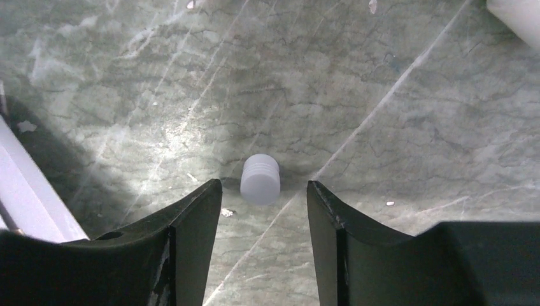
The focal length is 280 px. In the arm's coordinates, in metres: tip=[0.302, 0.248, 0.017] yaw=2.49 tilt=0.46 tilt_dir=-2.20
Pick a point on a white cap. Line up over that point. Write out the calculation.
White cap: at (259, 183)
Where the gripper would land: (264, 186)
Offset right in the image ~ -0.002 m
Offset up in the image ~ 0.009 m
Image right, in the arm's axes = (cos(yaw), sin(yaw)) = (cos(2.49), sin(2.49)) = (-0.795, 0.606)
Image up, in the arm's axes = (-sin(yaw), cos(yaw)) = (-0.606, -0.795)
Move = offset right * image right + offset up * image up = -0.002 * (-0.795, 0.606) + 0.009 * (-0.606, -0.795) = (-0.004, -0.008) m
Goal = tip + move = (0.302, 0.248) + (-0.004, -0.008) = (0.298, 0.240) m
Distance to move = sqrt((-0.004)**2 + (-0.008)**2) = 0.009 m
Lined up to begin with (within 0.02 m)? 0.009 < 0.02, so yes
